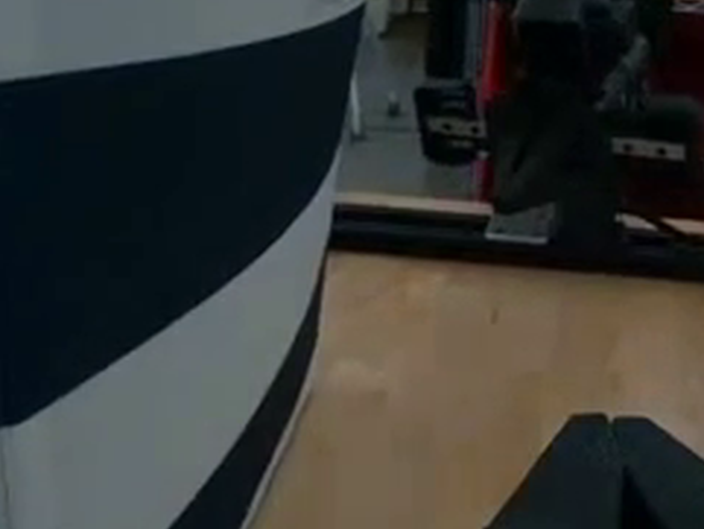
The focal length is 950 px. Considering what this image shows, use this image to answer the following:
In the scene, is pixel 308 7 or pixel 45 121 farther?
pixel 308 7

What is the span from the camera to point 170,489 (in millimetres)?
269

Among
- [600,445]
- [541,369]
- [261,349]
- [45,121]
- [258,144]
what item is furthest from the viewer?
[541,369]

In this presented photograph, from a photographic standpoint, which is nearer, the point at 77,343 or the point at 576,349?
the point at 77,343

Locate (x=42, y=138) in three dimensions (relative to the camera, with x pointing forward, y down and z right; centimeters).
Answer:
(17.6, -2.1, -5.2)

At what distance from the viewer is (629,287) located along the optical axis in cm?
70.5

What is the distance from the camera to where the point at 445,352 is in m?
0.594

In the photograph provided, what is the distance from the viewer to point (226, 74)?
0.234m

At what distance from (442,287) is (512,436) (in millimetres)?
225

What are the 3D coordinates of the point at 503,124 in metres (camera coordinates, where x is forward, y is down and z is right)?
(0.566, -0.084, 0.092)

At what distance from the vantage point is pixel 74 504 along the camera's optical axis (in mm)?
215

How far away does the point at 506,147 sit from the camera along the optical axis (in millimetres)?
553

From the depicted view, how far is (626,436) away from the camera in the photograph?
0.312ft

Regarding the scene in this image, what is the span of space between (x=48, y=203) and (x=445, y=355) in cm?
42.8

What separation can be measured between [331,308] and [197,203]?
1.404 ft

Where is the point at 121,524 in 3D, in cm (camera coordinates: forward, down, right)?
(24.0, 6.3, -5.4)

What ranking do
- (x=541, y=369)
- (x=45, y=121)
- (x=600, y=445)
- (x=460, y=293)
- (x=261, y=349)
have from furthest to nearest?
1. (x=460, y=293)
2. (x=541, y=369)
3. (x=261, y=349)
4. (x=45, y=121)
5. (x=600, y=445)

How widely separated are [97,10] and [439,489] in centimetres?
31.6

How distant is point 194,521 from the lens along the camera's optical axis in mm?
298

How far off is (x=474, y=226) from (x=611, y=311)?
181mm

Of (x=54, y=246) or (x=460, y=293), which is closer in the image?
(x=54, y=246)

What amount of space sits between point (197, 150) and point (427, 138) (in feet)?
1.321

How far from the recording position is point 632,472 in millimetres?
85
